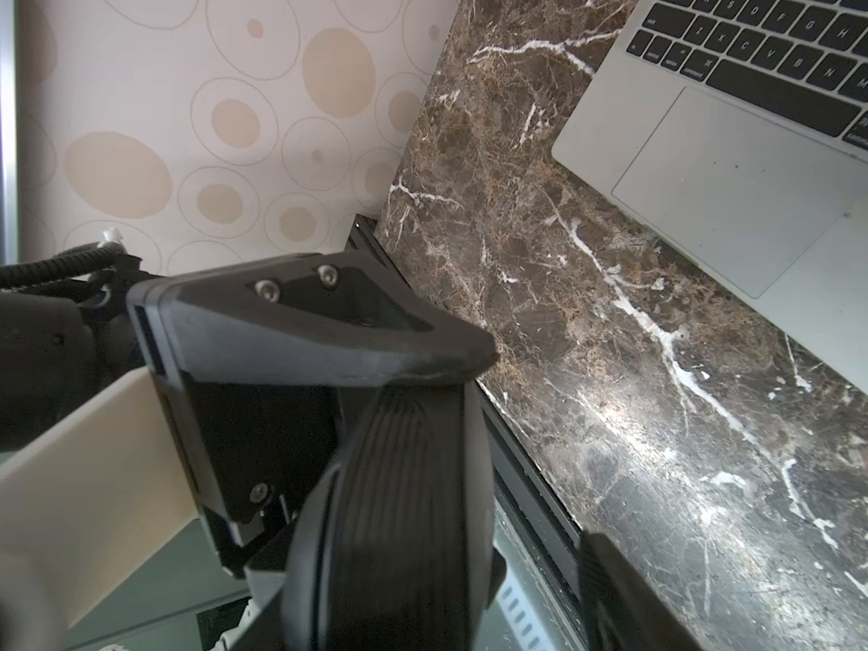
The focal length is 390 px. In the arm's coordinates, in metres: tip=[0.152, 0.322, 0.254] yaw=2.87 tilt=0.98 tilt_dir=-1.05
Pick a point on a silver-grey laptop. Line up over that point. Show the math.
Silver-grey laptop: pixel (795, 131)
Where the gripper would land: (726, 460)
Error right in the picture ~ 0.055 m
Error up in the picture ~ 0.190 m
Picture right, in the arm's axes = (cos(yaw), sin(yaw)) = (cos(2.87), sin(2.87)) = (-0.963, 0.268)
Picture up, in the arm's axes = (-sin(yaw), cos(yaw)) = (-0.268, -0.963)
Move = error right * picture right + error up * picture up = 0.055 * (-0.963, 0.268) + 0.190 * (-0.268, -0.963) = (-0.104, -0.168) m
Target = tip + move = (0.152, 0.322) + (-0.104, -0.168) = (0.048, 0.154) m
Distance to move = sqrt((-0.104)**2 + (-0.168)**2) = 0.198 m
Already lined up (within 0.02 m)? 0.198 >= 0.02, so no
